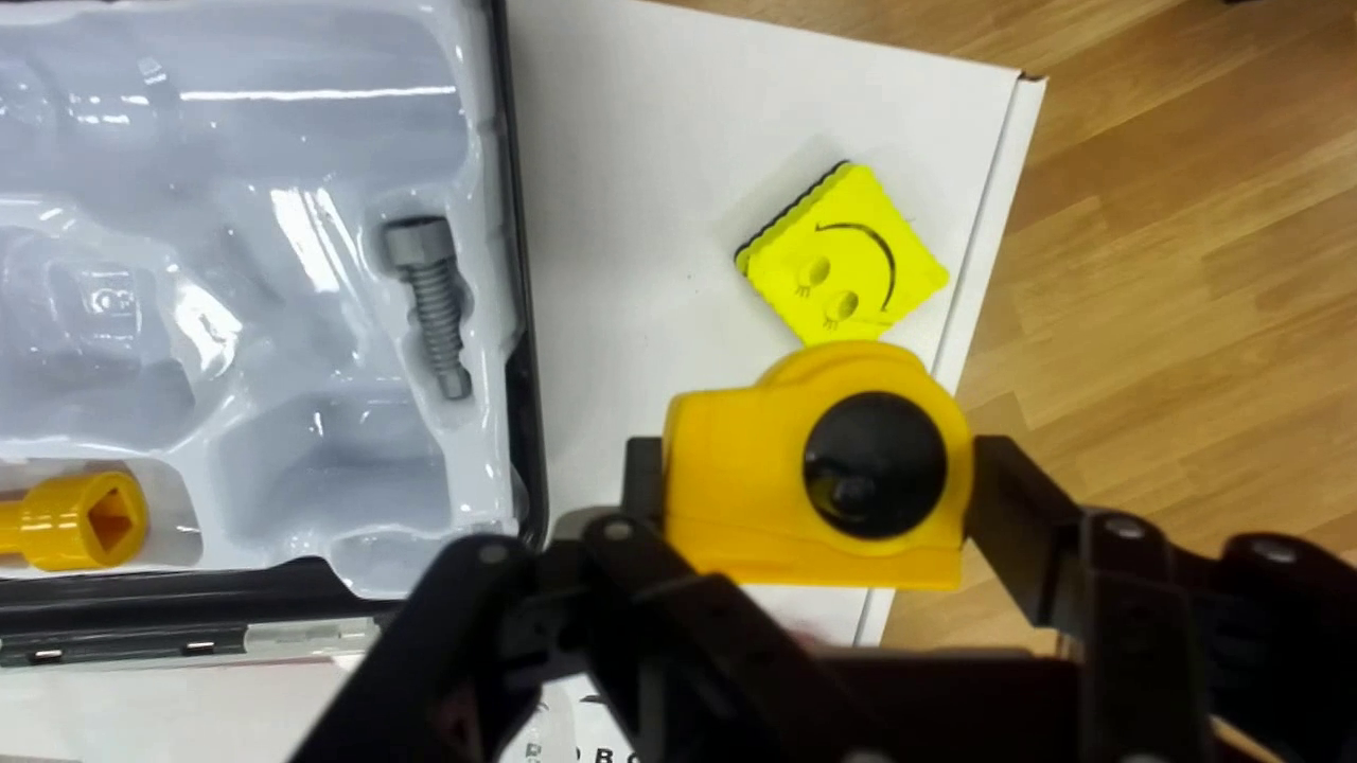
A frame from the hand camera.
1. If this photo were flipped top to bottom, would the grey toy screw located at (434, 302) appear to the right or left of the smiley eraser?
left
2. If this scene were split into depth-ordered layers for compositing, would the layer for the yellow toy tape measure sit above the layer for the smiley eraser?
yes
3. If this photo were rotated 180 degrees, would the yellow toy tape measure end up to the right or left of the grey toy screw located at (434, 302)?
left
